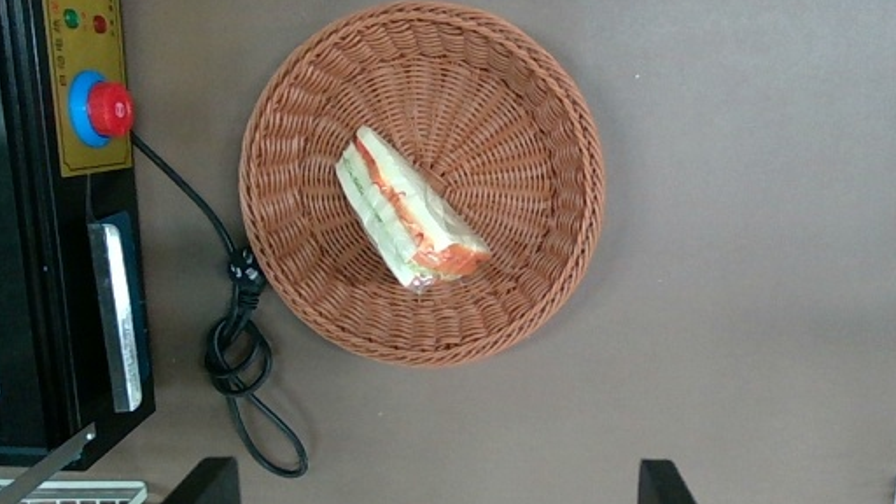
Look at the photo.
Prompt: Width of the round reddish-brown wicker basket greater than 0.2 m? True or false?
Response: true

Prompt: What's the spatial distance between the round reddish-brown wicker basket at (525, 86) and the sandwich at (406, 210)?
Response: It's about 0.144 m.

